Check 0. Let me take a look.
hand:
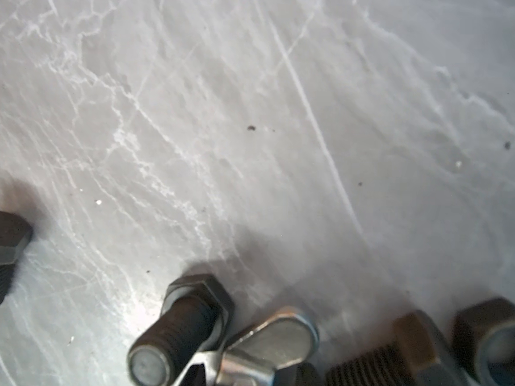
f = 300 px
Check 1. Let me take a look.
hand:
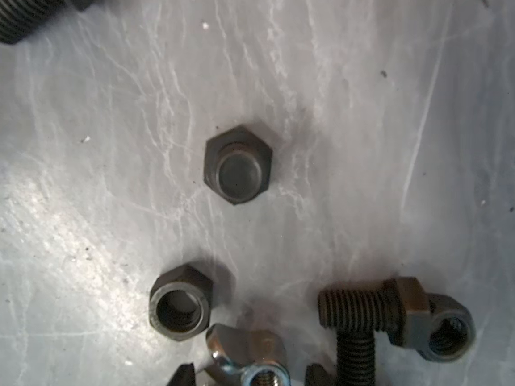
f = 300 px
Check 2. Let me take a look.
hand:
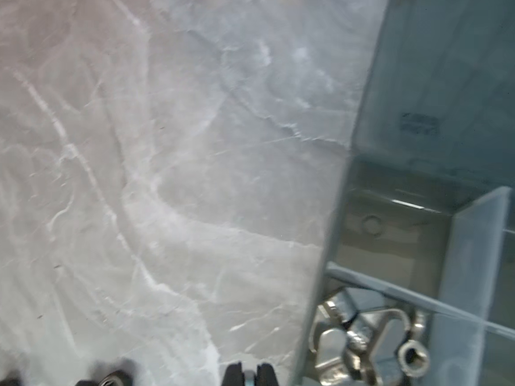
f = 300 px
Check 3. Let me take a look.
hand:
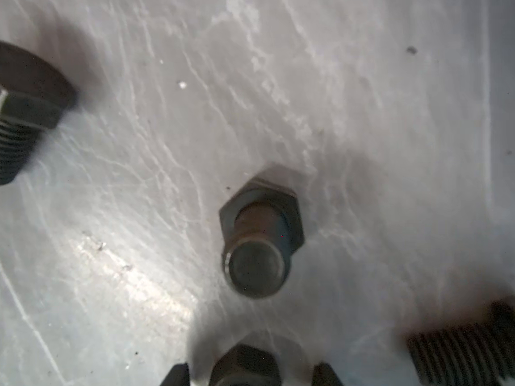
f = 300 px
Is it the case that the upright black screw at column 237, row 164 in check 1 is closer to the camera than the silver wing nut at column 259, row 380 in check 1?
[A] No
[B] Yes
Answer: [B]
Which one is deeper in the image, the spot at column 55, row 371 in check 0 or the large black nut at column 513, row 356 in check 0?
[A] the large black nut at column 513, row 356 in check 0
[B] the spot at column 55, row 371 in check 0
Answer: [B]
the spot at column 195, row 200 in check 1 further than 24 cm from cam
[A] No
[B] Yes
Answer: [A]
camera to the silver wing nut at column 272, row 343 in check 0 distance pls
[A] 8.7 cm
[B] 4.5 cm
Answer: [A]
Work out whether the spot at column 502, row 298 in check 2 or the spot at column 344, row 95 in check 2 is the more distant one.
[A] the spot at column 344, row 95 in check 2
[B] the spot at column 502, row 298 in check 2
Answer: [A]
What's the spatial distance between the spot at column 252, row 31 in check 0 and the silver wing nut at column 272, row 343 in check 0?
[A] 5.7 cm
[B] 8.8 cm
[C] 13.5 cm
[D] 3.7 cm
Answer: [B]
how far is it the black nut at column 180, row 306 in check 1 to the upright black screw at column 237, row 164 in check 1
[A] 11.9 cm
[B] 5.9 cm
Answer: [B]
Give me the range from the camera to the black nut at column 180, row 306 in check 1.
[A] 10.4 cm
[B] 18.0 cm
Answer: [A]
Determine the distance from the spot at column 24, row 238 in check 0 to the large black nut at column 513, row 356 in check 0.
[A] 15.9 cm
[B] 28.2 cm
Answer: [A]
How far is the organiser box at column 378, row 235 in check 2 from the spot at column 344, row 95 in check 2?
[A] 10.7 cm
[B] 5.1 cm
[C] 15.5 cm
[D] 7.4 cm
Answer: [A]
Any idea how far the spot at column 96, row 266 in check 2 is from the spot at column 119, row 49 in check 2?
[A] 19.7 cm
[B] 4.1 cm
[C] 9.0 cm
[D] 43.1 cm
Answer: [A]
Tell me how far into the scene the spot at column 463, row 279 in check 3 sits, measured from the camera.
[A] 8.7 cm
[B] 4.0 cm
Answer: [A]
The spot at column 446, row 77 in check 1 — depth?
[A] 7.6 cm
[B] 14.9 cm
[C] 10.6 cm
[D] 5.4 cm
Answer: [C]
